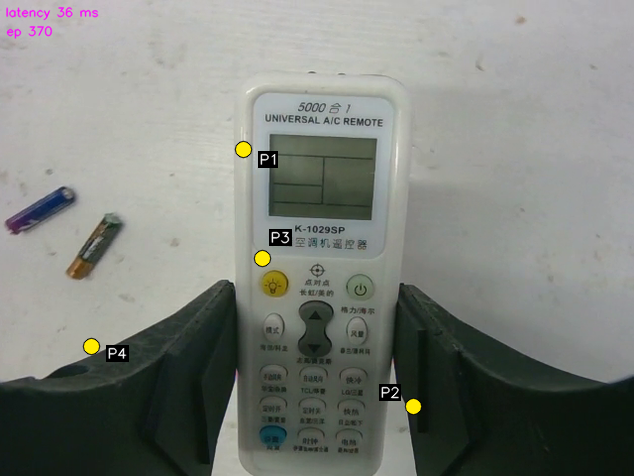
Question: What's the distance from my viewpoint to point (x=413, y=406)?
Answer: 11 cm

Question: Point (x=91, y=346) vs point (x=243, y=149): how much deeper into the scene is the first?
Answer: 14 cm

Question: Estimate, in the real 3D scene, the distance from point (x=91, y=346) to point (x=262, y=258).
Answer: 19 cm

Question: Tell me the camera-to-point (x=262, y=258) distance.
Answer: 12 cm

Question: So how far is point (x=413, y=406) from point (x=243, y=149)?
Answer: 8 cm

